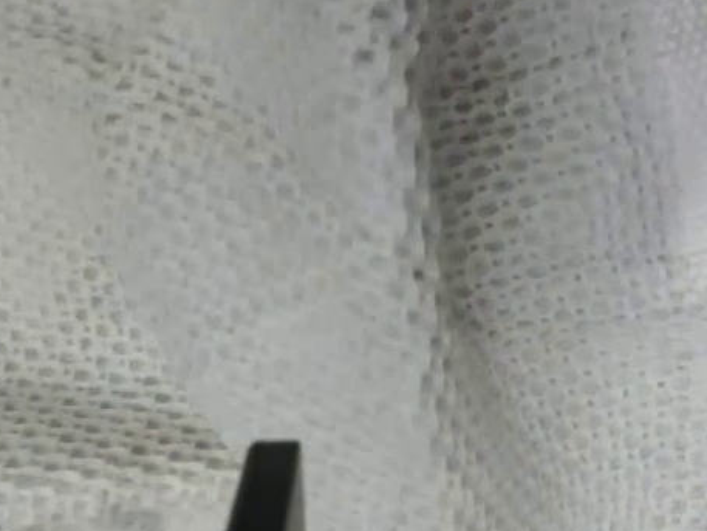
the point at x=67, y=30 camera range ... 10.0 inches
est. distance the point at x=577, y=363 to the point at x=121, y=511 ... 4.2 inches
the point at x=225, y=393 depth ... 8.7 inches
lens-to-point at x=121, y=511 distance ... 9.7 inches
the point at x=276, y=491 depth value ... 5.3 inches
depth reading for the point at x=536, y=380 ... 9.8 inches
depth reading for the point at x=577, y=363 ... 9.7 inches
the point at x=0, y=528 distance to camera ... 9.6 inches
